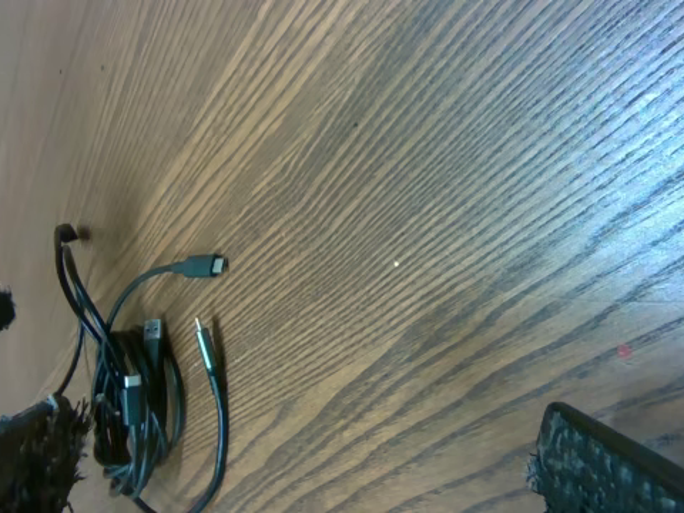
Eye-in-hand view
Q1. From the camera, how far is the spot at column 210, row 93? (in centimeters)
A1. 24.9 centimeters

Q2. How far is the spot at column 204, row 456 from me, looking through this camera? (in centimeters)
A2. 26.6 centimeters

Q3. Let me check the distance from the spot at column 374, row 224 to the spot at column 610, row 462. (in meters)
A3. 0.112 meters

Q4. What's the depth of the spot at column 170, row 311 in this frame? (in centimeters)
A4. 28.9 centimeters

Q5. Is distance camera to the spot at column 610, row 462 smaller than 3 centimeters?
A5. no

